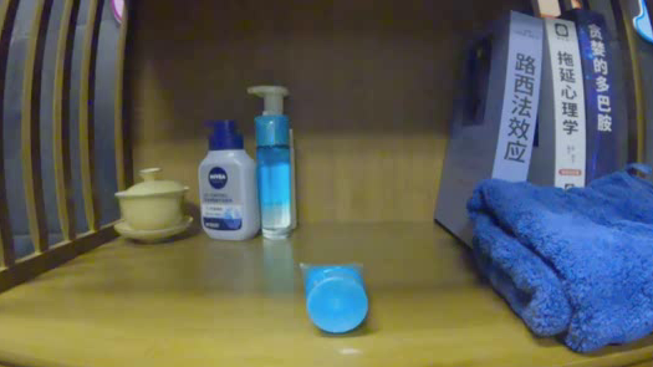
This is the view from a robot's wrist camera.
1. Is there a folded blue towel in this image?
yes
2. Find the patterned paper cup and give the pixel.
I'd need a view that shows the patterned paper cup, and this one doesn't.
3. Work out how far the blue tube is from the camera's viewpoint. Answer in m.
I'd say 0.194 metres.
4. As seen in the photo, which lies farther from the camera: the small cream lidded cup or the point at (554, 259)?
My answer is the small cream lidded cup.
